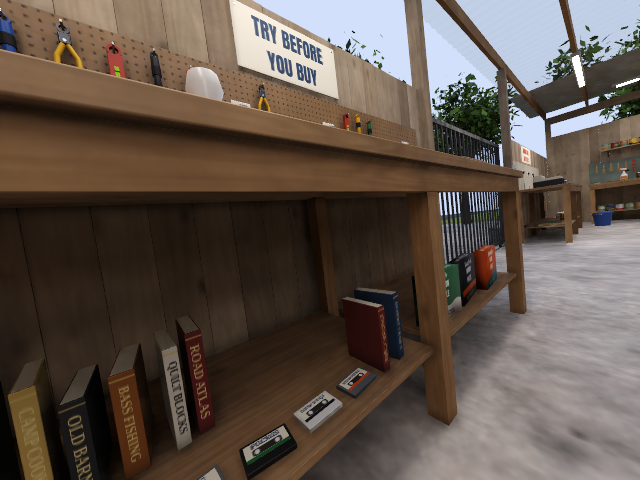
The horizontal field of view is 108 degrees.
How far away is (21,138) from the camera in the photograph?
217mm

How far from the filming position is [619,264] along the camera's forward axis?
2189mm

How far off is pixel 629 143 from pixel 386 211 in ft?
24.129

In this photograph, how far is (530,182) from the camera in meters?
4.684

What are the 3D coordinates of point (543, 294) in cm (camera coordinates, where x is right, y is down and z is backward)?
(164.0, 40.0, -171.5)

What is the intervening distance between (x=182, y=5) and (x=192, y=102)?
39.13 inches

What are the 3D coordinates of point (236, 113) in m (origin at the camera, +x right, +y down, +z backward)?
(-0.116, -0.176, -0.325)

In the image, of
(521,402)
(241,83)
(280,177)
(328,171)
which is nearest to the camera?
(280,177)

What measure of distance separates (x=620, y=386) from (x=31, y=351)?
1.870m

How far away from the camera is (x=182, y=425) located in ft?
1.643

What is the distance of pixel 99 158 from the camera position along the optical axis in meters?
0.251

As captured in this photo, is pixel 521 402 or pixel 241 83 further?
pixel 241 83

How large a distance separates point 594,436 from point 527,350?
0.463 m

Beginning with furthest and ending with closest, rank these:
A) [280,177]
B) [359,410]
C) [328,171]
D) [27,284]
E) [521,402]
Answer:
1. [521,402]
2. [27,284]
3. [359,410]
4. [328,171]
5. [280,177]

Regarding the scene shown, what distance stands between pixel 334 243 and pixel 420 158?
754mm

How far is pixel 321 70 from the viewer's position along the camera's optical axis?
1296 mm

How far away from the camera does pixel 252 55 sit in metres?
1.042

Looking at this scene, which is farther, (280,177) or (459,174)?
(459,174)

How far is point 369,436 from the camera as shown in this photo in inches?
29.85

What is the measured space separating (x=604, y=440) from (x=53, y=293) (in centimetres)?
160.5

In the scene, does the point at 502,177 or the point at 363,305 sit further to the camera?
the point at 502,177

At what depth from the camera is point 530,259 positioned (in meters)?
2.776

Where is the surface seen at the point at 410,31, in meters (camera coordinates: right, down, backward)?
(0.764, -1.761, -1.974)
